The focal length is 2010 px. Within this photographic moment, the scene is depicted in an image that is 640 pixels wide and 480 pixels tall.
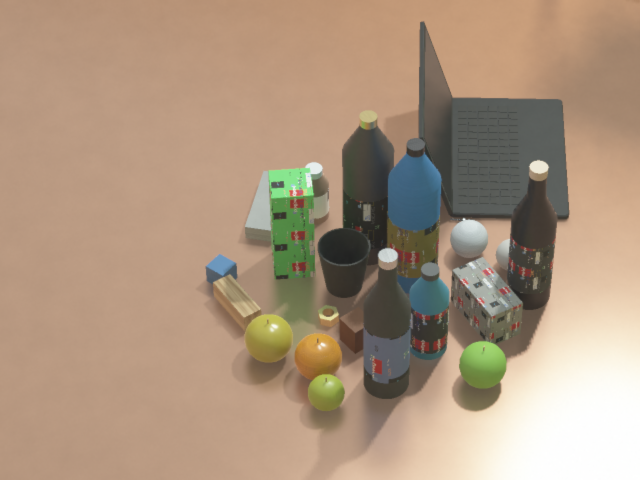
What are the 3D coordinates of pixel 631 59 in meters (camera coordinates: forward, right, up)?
(3.901, 0.604, 0.350)

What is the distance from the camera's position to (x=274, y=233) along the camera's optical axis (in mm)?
3421

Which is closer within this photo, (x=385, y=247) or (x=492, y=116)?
(x=385, y=247)

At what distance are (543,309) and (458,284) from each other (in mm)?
160

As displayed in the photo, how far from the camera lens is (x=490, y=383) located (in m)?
3.287

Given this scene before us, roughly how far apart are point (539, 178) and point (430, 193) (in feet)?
0.605

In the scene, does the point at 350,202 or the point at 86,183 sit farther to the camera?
the point at 86,183

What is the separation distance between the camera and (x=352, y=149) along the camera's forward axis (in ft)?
11.027

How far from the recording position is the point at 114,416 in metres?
3.293

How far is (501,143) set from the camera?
3720 mm

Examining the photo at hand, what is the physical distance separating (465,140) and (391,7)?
1.401ft

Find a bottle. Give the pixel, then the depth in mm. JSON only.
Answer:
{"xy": [367, 182], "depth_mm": 3381}

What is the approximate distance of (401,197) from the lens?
3318mm

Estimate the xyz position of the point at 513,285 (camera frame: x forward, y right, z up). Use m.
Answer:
(3.420, 0.329, -0.077)

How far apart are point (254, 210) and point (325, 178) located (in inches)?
5.59

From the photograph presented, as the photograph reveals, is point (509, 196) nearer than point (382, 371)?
No

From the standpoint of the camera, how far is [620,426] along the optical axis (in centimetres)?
326.3

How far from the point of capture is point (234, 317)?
3.433 m
